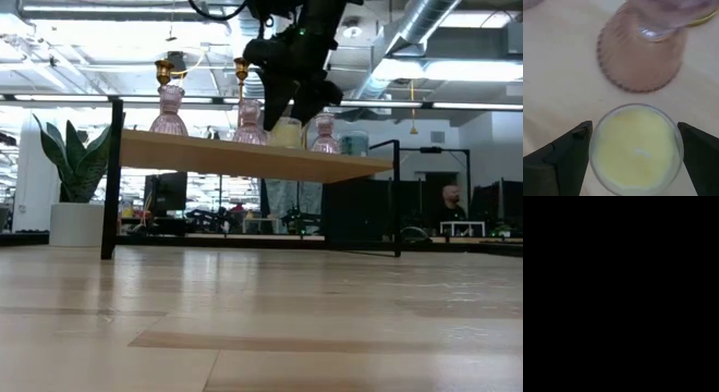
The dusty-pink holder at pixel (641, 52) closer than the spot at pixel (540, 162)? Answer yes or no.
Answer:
No
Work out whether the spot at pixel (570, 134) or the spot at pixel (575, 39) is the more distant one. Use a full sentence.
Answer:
From the camera's viewpoint, the farther of the spot at pixel (570, 134) and the spot at pixel (575, 39) is the spot at pixel (575, 39).
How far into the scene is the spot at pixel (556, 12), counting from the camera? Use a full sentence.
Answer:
Seen from the camera, the spot at pixel (556, 12) lies at a depth of 14.4 cm.
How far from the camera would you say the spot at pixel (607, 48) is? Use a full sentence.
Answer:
Along the camera's viewing axis, the spot at pixel (607, 48) is 14.2 cm out.
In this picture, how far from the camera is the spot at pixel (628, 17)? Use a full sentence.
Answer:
The spot at pixel (628, 17) lies at roughly 14.0 cm from the camera.
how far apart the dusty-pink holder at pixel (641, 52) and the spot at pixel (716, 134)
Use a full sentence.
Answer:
A straight line from the dusty-pink holder at pixel (641, 52) to the spot at pixel (716, 134) would be 8.9 cm long.
